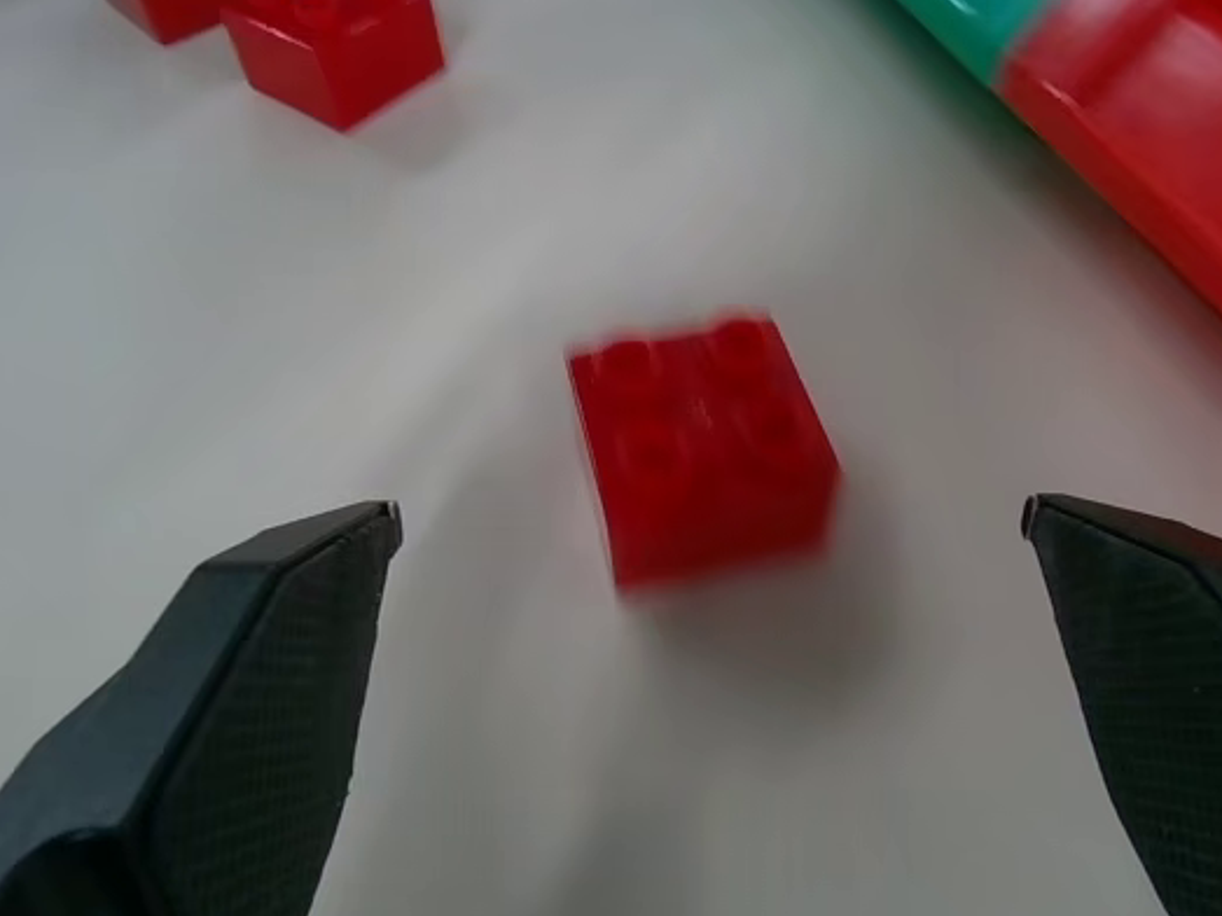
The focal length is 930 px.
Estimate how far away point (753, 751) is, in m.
0.116
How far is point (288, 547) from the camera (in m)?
0.078
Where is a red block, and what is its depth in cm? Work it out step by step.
Location: (711, 452)
Edge pixels: (685, 332), (736, 567)
Size in the image = √((736 − 685)² + (567 − 332)²) = 240 px
Real size ≈ 3.4 cm
Distance = focal length × real size ÷ size in the image = 930 × 3.4 ÷ 240 = 13.2 cm
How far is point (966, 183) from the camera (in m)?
0.179
